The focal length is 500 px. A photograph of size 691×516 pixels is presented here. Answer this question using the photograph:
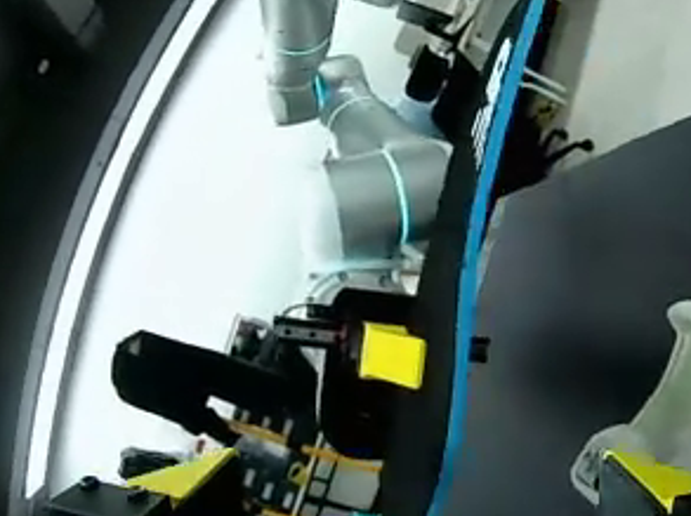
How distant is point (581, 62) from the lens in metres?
2.805

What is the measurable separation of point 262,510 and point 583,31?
3.737 m

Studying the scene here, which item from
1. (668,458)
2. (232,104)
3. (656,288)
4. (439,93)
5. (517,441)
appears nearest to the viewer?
(668,458)

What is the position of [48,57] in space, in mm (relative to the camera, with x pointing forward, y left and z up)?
(2639, 1982, 1282)

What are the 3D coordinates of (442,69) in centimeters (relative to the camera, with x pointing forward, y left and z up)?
(206.6, -40.6, 83.9)

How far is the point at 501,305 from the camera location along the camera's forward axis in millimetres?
893

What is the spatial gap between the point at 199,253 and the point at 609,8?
3.126 metres

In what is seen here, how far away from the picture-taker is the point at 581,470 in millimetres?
281

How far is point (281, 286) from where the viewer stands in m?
3.235

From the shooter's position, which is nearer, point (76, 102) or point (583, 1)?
point (76, 102)

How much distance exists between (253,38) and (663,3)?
2655 millimetres

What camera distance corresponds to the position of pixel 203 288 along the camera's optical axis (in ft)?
10.446

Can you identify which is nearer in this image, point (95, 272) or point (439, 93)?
point (439, 93)

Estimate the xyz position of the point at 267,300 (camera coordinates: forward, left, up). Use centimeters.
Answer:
(322.2, 51.1, -27.3)

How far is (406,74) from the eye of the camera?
134.35 inches

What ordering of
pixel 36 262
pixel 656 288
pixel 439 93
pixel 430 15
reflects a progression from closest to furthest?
pixel 656 288, pixel 439 93, pixel 36 262, pixel 430 15

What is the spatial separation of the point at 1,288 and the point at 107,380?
3.188 feet

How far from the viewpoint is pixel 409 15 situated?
3.053 meters

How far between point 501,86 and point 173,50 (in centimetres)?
324.5

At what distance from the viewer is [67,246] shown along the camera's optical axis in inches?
108.27

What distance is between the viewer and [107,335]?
122.79 inches

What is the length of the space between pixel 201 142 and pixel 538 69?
259.6 centimetres
